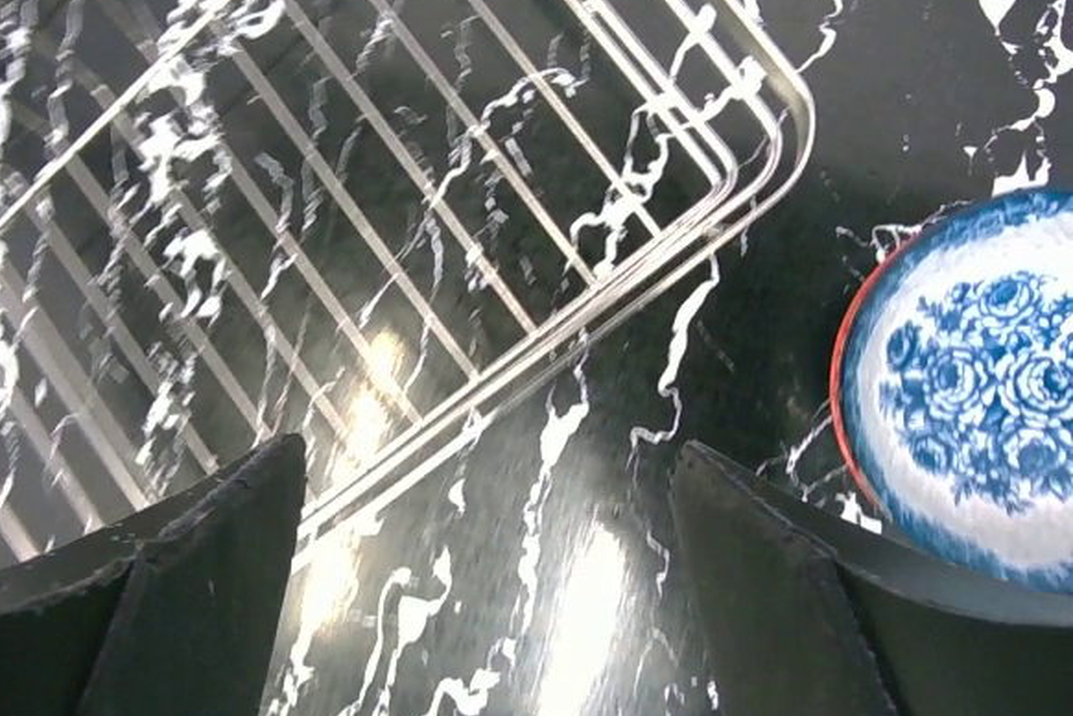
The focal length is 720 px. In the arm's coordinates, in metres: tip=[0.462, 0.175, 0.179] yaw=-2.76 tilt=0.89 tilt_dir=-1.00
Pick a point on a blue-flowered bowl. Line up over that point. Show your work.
Blue-flowered bowl: pixel (952, 366)
Going straight down, the gripper lands at: (574, 410)
Offset right in the picture ≈ 0.136 m
Offset up in the picture ≈ 0.017 m
Picture right, in the arm's axes = (cos(yaw), sin(yaw)) = (cos(-2.76), sin(-2.76)) = (-0.928, -0.372)
Picture up, in the arm's axes = (-sin(yaw), cos(yaw)) = (0.372, -0.928)
Move = offset right × picture right + offset up × picture up = 0.136 × (-0.928, -0.372) + 0.017 × (0.372, -0.928) = (-0.120, -0.066) m
Goal = tip + move = (0.462, 0.175) + (-0.120, -0.066) = (0.342, 0.109) m
Distance to move = √((-0.120)² + (-0.066)²) = 0.137 m
Lined up before moving (within 0.02 m)? 0.137 ≥ 0.02, so no
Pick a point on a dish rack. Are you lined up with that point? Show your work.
Dish rack: pixel (128, 89)
Going straight down, the gripper lands at: (574, 410)
Offset right in the picture ≈ -0.211 m
Offset up in the picture ≈ 0.154 m
Picture right, in the arm's axes = (cos(yaw), sin(yaw)) = (cos(-2.76), sin(-2.76)) = (-0.928, -0.372)
Picture up, in the arm's axes = (-sin(yaw), cos(yaw)) = (0.372, -0.928)
Move = offset right × picture right + offset up × picture up = -0.211 × (-0.928, -0.372) + 0.154 × (0.372, -0.928) = (0.253, -0.064) m
Goal = tip + move = (0.462, 0.175) + (0.253, -0.064) = (0.715, 0.111) m
Distance to move = √(0.253² + (-0.064)²) = 0.261 m
Lined up (within 0.02 m)? 0.261 ≥ 0.02, so no
